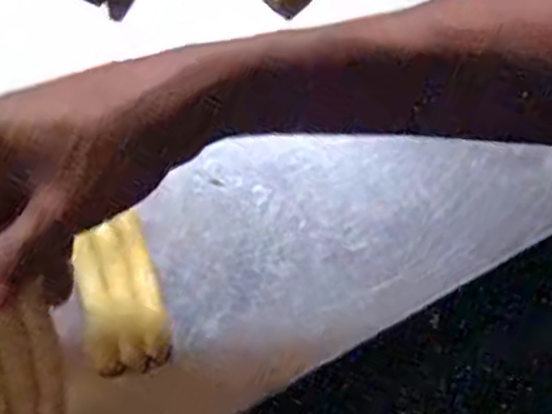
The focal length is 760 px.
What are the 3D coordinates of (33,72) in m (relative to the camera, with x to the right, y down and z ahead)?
(-0.164, -0.091, 0.510)

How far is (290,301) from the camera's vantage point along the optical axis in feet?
1.486

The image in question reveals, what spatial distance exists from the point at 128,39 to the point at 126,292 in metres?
0.177

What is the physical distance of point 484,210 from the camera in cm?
47.2

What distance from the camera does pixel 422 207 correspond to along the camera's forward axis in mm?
470

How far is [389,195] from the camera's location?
46.7cm

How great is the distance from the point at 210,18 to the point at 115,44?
6.7cm

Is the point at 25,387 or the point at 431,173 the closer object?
the point at 25,387

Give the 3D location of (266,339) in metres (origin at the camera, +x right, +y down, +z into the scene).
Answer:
(-0.006, 0.077, 0.446)

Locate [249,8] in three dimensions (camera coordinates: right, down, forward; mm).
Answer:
(-18, -136, 521)

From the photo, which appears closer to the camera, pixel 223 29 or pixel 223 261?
pixel 223 261

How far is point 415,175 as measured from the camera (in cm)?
46.7

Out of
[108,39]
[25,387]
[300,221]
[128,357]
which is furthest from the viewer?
[108,39]

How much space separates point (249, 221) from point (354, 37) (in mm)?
178

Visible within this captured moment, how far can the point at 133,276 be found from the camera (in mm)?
447

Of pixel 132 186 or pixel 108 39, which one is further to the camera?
pixel 108 39

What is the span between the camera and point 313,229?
18.25 inches

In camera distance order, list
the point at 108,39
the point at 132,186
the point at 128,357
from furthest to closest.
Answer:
the point at 108,39 → the point at 128,357 → the point at 132,186

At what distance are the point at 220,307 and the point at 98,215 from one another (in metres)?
0.140

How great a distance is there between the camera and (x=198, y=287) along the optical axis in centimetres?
45.4

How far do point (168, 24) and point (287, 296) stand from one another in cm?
20.4

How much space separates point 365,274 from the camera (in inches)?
18.19

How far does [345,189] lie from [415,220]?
4.7 centimetres
